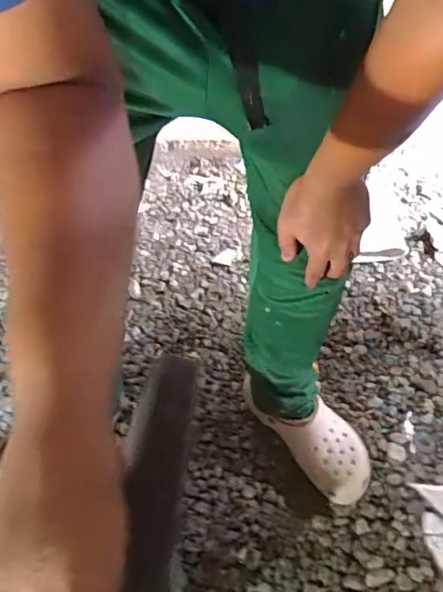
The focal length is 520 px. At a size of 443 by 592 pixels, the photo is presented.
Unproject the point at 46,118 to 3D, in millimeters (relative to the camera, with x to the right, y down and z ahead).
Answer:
(-107, -110, 315)

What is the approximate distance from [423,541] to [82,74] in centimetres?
88.4

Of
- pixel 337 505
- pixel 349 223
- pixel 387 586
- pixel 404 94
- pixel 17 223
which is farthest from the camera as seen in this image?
pixel 337 505

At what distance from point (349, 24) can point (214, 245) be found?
84.9 centimetres

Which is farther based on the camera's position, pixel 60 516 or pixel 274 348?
pixel 274 348

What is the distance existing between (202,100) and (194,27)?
0.07m

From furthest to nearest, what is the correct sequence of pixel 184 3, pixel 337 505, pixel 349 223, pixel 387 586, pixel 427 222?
pixel 427 222 > pixel 337 505 > pixel 387 586 > pixel 349 223 > pixel 184 3

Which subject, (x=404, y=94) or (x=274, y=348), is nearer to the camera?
(x=404, y=94)

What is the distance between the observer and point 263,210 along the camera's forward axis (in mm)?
643

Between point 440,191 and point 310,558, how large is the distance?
111.8cm

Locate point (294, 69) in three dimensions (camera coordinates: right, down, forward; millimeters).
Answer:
(77, -239, 530)

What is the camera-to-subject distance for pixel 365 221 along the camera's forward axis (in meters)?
0.58

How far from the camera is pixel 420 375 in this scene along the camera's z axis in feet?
3.60

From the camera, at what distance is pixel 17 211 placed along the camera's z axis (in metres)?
0.30

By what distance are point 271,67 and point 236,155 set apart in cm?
108.1

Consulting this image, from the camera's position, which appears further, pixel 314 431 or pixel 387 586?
pixel 314 431

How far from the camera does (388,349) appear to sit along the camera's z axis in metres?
1.14

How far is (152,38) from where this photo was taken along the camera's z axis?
0.51 meters

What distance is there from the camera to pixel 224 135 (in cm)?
156.2

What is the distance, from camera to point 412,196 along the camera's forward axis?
4.933 feet

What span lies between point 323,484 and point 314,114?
647 mm

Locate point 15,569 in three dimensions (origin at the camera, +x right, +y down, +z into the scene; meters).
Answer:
(-0.072, 0.095, 0.193)

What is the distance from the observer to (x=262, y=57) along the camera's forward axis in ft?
1.73
